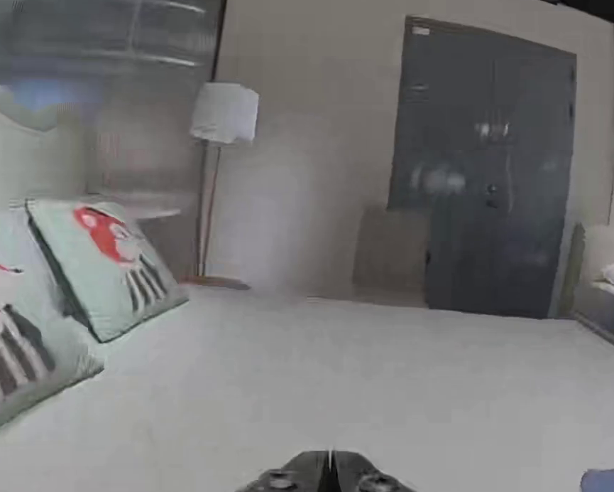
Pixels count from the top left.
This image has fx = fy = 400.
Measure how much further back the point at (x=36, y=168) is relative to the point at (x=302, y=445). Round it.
61 centimetres.
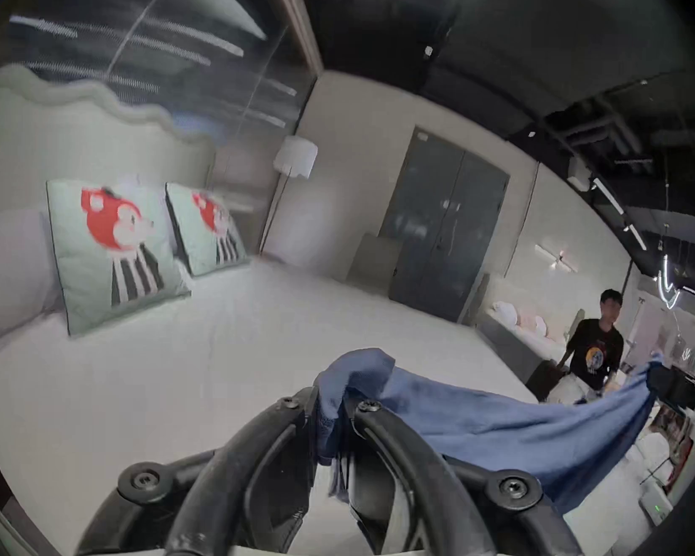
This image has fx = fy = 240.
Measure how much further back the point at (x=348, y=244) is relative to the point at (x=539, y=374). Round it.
144 centimetres.
